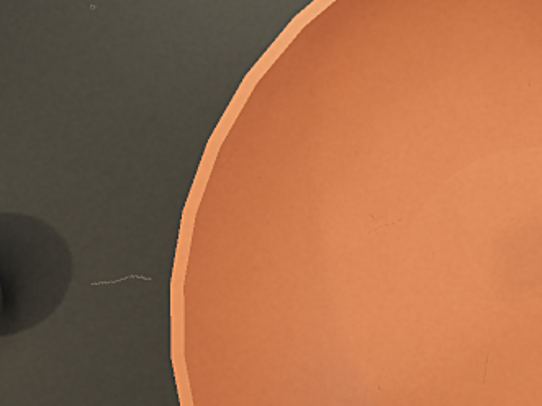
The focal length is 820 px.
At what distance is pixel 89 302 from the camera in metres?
0.240

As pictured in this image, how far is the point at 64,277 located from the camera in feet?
0.785

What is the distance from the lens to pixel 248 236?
20.8 cm

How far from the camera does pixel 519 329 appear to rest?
23.0 centimetres
